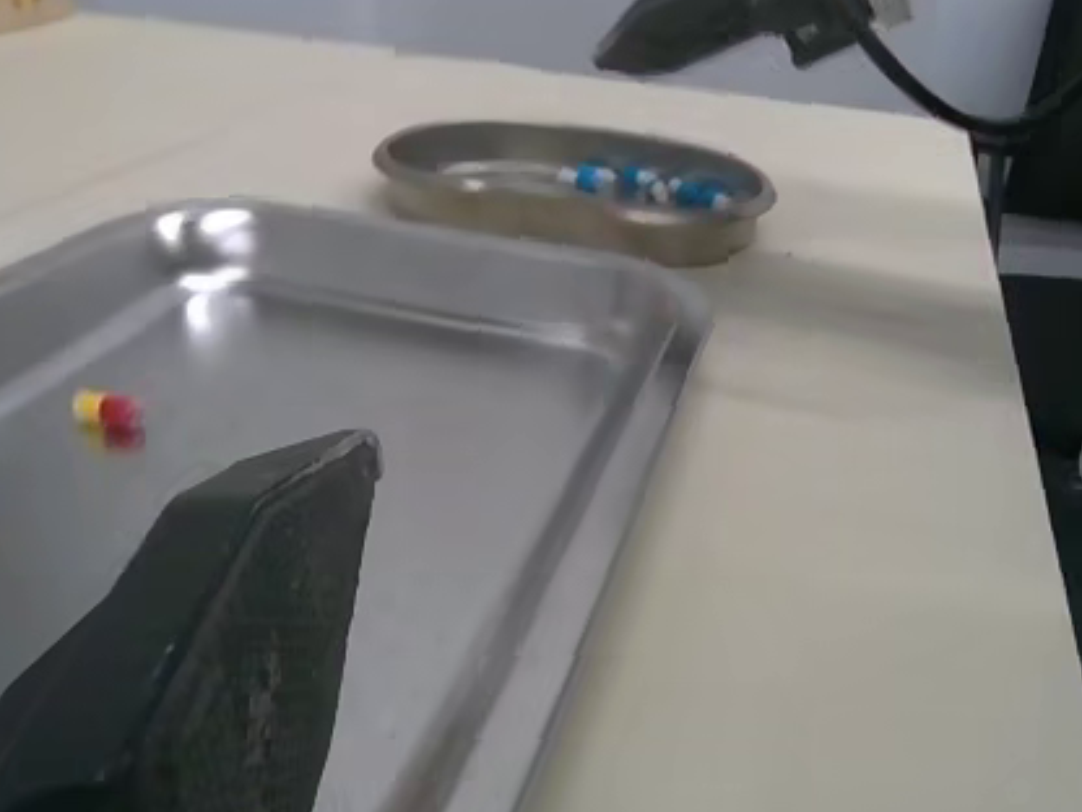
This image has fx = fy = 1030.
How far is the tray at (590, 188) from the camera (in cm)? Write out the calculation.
Real span: about 17.1 cm
Opposite edges: (378, 149), (757, 219)
Span in pixels = sqrt((757 - 378)^2 + (219 - 149)^2) = 385 px
Depth = focal length * real span / span in pixels = 1030 * 17.1 / 385 = 45.7 cm
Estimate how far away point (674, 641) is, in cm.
22.7
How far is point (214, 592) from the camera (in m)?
0.065
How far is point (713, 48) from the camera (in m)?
0.378
